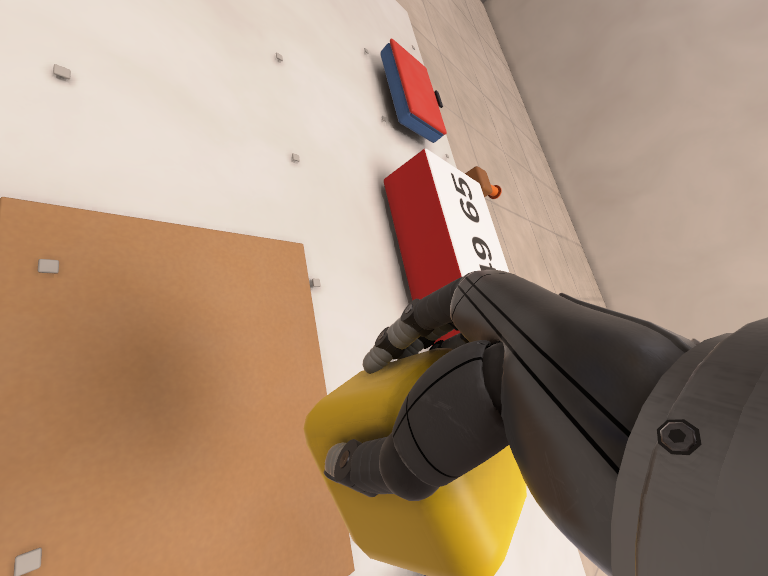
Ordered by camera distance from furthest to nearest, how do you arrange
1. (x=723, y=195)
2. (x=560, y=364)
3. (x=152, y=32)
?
(x=723, y=195) > (x=152, y=32) > (x=560, y=364)

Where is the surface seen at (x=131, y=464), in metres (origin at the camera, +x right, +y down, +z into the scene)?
(-0.205, 0.143, 0.261)

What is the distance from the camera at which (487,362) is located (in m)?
0.075

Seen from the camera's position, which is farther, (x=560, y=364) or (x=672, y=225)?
(x=672, y=225)

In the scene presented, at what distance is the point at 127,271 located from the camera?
303 mm

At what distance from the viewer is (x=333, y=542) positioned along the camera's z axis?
1.144 ft

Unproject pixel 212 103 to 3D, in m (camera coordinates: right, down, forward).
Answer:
(-0.234, -0.252, 0.438)

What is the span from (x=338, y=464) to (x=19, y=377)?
279 millimetres

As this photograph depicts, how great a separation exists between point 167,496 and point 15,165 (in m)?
0.312

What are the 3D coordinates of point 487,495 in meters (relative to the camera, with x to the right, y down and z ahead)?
(0.038, 0.076, 0.118)

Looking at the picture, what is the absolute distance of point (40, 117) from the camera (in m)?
0.300

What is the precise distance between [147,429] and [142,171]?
0.864ft

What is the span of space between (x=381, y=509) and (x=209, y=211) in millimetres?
375

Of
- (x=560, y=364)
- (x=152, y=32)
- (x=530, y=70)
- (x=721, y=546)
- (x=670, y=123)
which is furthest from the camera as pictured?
(x=530, y=70)

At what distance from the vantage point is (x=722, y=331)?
1546mm

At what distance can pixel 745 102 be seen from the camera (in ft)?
5.000

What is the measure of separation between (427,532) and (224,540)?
0.271 m

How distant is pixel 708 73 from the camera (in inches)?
63.66

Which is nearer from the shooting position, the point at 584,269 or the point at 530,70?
the point at 584,269

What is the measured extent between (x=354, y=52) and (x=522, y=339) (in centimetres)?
90.7

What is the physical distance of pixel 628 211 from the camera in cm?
182.3

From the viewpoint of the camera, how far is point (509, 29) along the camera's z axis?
2.367 meters

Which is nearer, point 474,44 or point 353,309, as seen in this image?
point 353,309
